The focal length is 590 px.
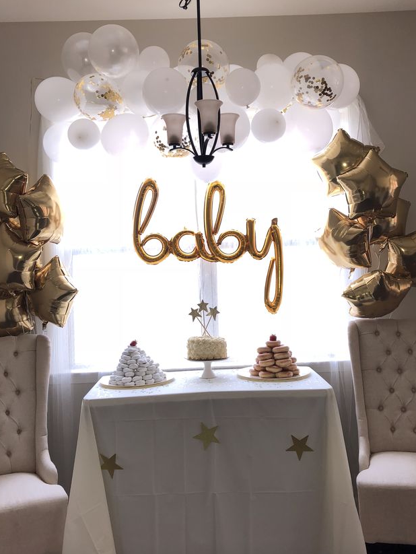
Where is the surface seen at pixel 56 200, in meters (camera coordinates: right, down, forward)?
(-0.73, -0.37, 2.85)

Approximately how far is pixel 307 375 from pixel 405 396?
1.64 feet

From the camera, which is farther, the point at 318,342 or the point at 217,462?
the point at 318,342

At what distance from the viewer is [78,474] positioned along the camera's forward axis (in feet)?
8.30

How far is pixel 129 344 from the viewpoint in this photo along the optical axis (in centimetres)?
304

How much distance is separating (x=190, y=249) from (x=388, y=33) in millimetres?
1638

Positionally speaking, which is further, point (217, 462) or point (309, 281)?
point (309, 281)

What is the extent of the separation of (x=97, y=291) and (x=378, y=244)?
1511mm

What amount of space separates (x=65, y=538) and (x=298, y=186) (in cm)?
207

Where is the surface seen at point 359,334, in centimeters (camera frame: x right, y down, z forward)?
(76, 29, 299)

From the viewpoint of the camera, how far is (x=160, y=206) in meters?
3.26

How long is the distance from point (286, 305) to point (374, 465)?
3.20 ft

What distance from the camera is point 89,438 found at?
2.54 m

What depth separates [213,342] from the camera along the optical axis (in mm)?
2874

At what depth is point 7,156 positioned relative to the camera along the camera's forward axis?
3153mm

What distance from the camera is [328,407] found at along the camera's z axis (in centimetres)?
260

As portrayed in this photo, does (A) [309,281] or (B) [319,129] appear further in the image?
(A) [309,281]

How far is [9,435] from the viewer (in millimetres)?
2810

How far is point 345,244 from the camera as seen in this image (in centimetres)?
280

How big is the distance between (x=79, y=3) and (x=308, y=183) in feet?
4.98

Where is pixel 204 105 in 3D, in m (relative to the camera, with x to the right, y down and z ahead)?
(-0.01, -0.57, 1.97)
